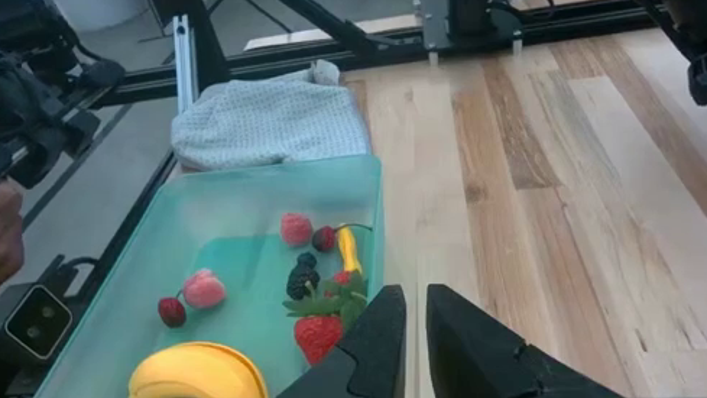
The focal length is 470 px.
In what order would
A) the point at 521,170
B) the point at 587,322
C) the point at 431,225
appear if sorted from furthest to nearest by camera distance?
the point at 521,170 > the point at 431,225 > the point at 587,322

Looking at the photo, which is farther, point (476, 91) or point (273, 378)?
point (476, 91)

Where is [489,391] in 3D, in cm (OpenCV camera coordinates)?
(2.1, 2.9, 6.9)

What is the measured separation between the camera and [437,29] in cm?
65.0

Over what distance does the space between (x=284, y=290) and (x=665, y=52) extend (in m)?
0.515

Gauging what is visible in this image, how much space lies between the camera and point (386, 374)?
64mm

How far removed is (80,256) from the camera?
0.421 m

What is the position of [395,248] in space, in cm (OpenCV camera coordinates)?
(3.5, 4.1, 38.3)

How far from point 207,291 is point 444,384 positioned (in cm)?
29.7

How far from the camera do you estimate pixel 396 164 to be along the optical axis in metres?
0.472

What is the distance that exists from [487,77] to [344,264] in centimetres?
33.9

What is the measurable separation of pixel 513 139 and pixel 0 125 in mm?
424

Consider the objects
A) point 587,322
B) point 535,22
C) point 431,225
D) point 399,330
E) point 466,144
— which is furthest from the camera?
point 535,22

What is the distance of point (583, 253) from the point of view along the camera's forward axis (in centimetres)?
34.1

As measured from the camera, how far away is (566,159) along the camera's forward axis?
1.403ft

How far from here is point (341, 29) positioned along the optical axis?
0.636 metres

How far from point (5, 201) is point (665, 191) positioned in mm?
487

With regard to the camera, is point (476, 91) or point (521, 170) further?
point (476, 91)

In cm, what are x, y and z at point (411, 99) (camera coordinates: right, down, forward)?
(7.0, -11.9, 56.8)

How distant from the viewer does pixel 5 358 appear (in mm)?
335

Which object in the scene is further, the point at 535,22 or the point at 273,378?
the point at 535,22

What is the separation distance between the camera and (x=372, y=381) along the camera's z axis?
0.061 meters

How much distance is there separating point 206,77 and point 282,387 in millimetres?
487
